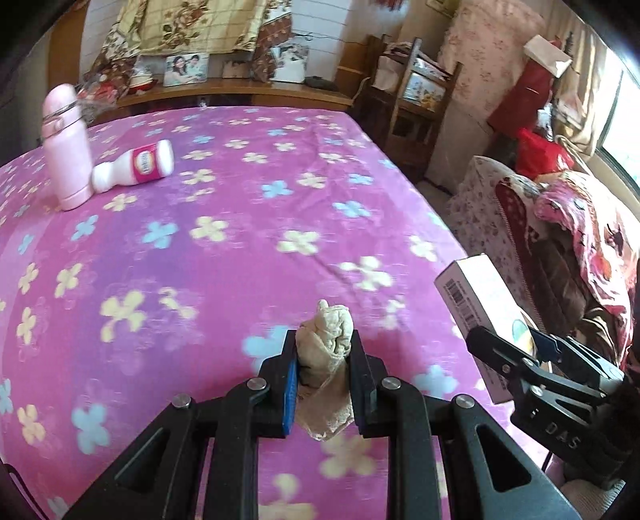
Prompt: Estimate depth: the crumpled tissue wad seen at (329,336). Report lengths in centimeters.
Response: About 9.7 cm.

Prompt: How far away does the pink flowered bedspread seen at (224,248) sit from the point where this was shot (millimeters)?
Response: 207 mm, roughly.

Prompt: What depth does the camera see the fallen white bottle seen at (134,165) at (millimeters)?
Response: Close to 208 mm.

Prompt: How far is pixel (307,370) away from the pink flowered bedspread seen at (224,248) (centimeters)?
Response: Roughly 15.0 cm.

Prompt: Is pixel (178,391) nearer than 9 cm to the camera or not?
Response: No

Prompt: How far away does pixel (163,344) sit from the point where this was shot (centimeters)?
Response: 14.1 cm from the camera.

